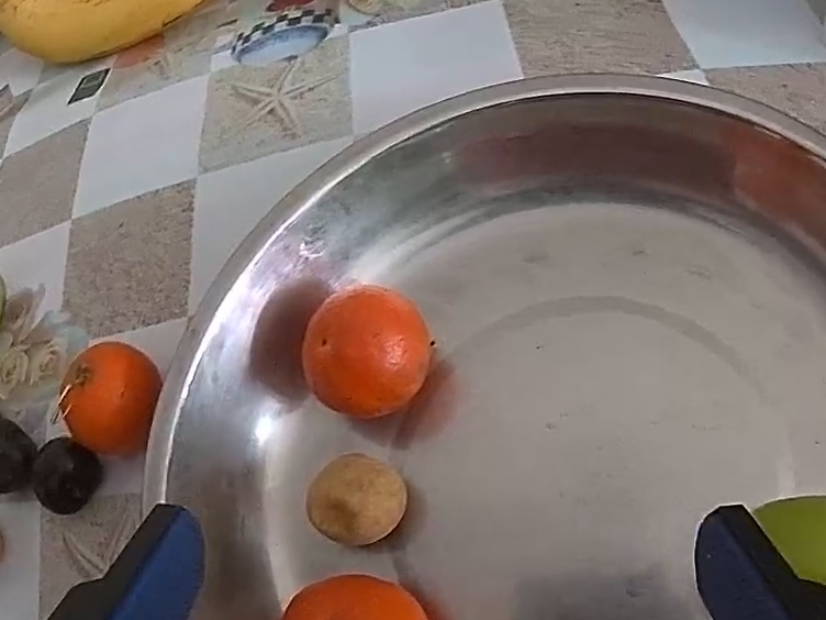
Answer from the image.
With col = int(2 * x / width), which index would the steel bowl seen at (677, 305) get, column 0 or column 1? column 1
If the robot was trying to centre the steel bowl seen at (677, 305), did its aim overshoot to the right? no
